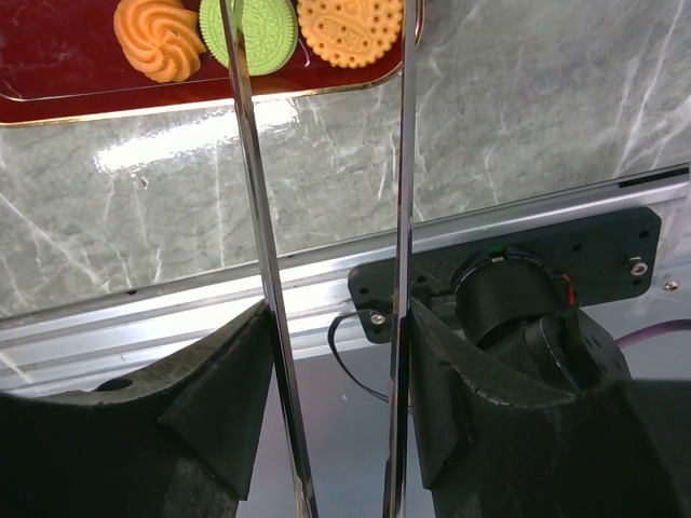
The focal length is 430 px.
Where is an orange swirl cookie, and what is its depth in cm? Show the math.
Position in the image: (157, 35)
Opposite edges: (119, 41), (201, 41)
Size in pixels = 201 − 119 = 82 px
True size ≈ 3.9 cm
Distance = focal length × true size ÷ size in pixels = 430 × 3.9 ÷ 82 = 20.5 cm
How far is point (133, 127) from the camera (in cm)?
23.8
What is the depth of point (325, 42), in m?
0.198
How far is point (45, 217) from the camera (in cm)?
27.3
